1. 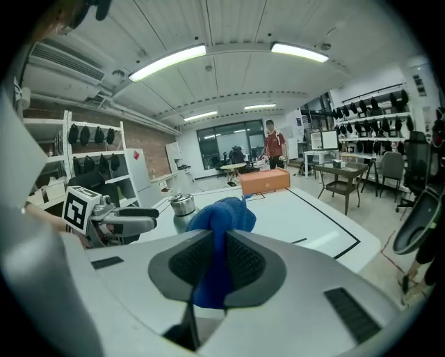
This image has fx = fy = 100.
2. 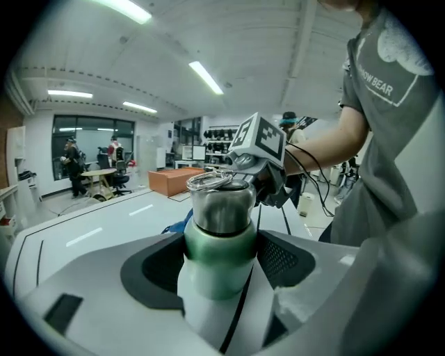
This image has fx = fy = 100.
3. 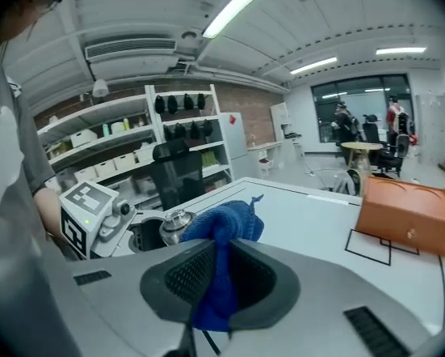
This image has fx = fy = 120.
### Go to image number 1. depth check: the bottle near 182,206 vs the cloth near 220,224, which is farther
bottle

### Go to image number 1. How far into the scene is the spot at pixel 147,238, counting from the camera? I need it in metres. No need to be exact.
0.3

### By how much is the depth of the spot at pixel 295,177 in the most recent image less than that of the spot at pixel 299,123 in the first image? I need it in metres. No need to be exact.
1.9

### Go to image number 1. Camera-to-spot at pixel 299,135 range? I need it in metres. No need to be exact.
4.5

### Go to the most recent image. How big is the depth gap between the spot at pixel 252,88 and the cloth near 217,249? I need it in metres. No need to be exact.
3.1

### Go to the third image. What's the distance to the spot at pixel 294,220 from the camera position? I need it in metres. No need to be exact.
0.3

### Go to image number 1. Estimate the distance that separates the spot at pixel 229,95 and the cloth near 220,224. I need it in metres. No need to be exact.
3.9

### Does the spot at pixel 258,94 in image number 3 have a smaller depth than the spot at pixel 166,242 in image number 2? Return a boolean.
False

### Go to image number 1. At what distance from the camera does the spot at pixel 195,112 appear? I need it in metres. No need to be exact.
3.8

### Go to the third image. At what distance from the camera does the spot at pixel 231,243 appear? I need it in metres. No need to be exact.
0.1

